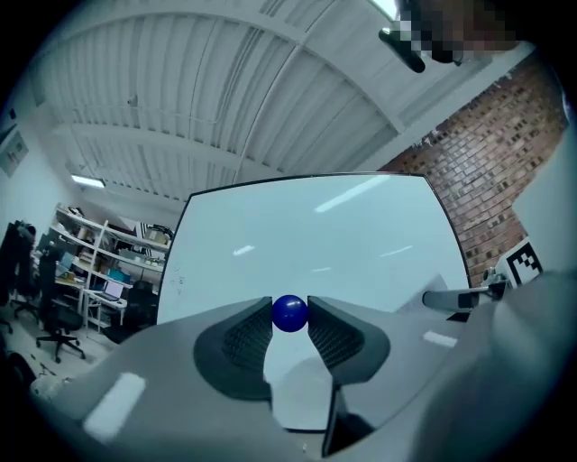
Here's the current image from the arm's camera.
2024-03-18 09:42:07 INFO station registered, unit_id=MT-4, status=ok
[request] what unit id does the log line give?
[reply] the unit id is MT-4.
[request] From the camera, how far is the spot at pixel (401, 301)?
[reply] about 27.5 cm
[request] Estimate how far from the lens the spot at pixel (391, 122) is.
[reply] about 97.3 cm
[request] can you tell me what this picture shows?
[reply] a fisheye view from a gripper in an office or lab space, with a big whiteboard ahead, cluttered shelves and office chairs to the left, and a white beamed ceiling above.
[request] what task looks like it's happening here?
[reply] gripping a small round object
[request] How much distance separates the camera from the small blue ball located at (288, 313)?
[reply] about 9.9 cm
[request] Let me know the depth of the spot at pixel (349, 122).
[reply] about 122.3 cm
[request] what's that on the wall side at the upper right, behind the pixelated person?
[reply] a brick wall
